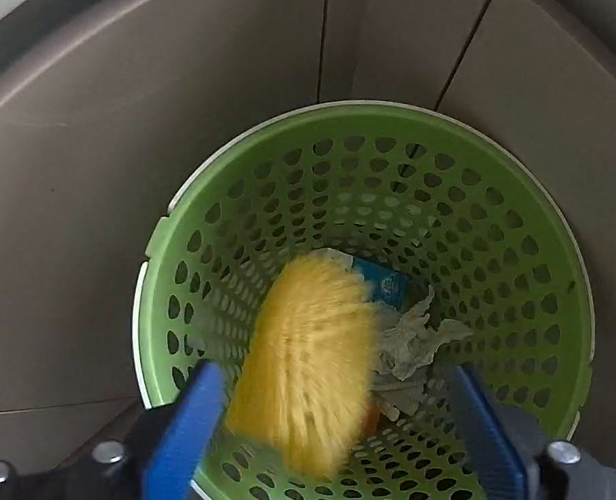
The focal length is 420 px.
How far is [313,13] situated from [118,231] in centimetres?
19.7

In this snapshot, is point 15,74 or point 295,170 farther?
point 295,170

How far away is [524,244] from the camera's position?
25.7cm

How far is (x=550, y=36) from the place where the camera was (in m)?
0.159

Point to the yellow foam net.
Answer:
[305, 361]

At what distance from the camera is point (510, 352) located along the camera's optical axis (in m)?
0.290

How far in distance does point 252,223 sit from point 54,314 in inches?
7.18

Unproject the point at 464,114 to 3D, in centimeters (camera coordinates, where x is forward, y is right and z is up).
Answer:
(25.6, 10.3, 9.2)

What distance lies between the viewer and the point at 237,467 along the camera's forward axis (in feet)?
0.741

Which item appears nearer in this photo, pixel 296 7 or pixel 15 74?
pixel 15 74

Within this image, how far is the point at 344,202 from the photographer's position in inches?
13.50

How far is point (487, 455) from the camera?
3.04 inches

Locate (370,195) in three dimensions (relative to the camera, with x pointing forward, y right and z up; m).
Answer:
(0.329, 0.050, 0.044)

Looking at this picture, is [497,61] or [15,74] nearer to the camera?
[15,74]

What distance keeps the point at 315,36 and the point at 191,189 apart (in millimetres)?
131

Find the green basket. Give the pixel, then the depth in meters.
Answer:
(558, 250), 0.226 meters

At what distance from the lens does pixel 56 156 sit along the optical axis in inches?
7.15

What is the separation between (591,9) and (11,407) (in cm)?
56.5

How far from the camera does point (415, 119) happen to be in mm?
239
